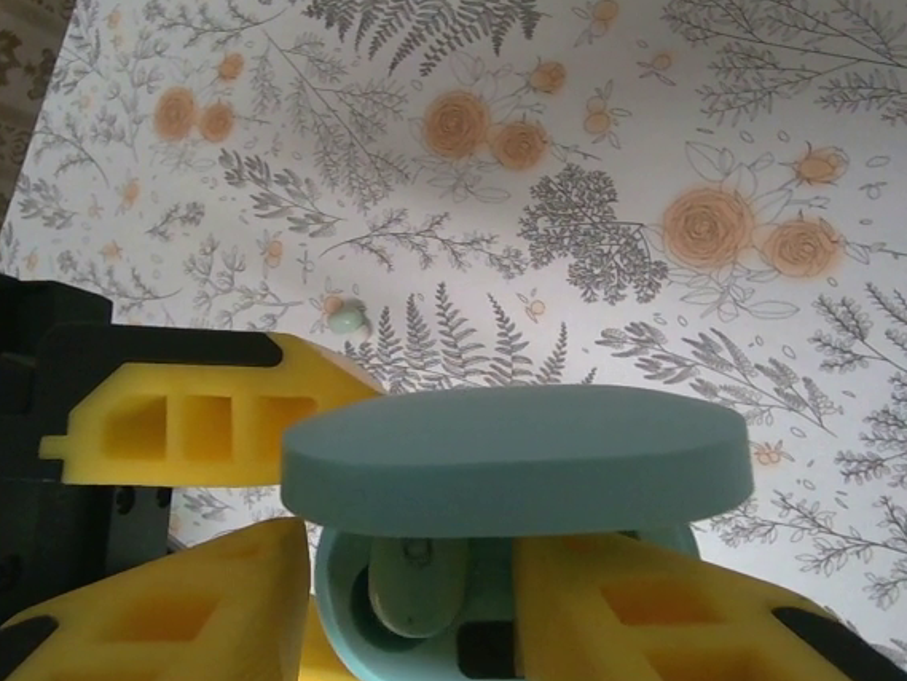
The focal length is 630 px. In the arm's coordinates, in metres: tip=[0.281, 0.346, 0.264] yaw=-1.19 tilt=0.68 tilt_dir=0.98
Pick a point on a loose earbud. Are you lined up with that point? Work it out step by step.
Loose earbud: at (346, 314)
Where the gripper would land if lowered straight down: (409, 543)
Gap right in the image ≈ -0.146 m
Gap up in the image ≈ 0.062 m
Image right, in the arm's axes = (cos(yaw), sin(yaw)) = (cos(-1.19), sin(-1.19)) = (0.372, -0.928)
Image up, in the arm's axes = (-sin(yaw), cos(yaw)) = (0.928, 0.372)
Move = gap right * image right + gap up * image up = -0.146 * (0.372, -0.928) + 0.062 * (0.928, 0.372) = (0.003, 0.159) m
Target = tip + move = (0.281, 0.346) + (0.003, 0.159) = (0.284, 0.505) m
Distance to move = sqrt(0.003^2 + 0.159^2) = 0.159 m
Lined up (within 0.02 m)? 0.159 >= 0.02, so no
